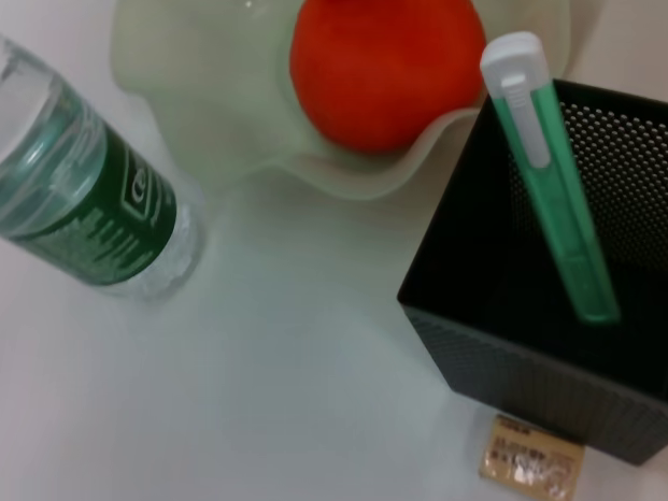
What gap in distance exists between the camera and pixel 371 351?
0.270 meters

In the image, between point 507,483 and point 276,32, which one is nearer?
point 507,483

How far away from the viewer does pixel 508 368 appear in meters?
0.174

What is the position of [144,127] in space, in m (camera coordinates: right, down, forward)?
(-0.102, -0.066, 0.355)

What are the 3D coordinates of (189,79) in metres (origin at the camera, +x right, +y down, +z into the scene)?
(-0.068, -0.081, 0.312)

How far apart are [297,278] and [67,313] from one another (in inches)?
4.62

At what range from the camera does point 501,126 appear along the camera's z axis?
0.194 m

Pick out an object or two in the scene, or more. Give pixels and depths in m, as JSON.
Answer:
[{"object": "small tan eraser", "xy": [531, 459], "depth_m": 0.226}]

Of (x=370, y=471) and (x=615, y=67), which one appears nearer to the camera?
(x=370, y=471)

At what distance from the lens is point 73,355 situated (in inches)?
12.16

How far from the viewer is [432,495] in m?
0.241

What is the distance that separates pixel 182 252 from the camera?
29.7 cm

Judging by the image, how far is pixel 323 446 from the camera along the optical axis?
0.259 meters

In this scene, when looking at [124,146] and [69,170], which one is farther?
[124,146]

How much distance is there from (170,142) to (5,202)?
2.83 inches

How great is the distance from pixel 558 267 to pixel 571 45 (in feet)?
0.437

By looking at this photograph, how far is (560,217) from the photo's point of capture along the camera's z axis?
0.648 ft

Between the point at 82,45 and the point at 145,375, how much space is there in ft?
0.704
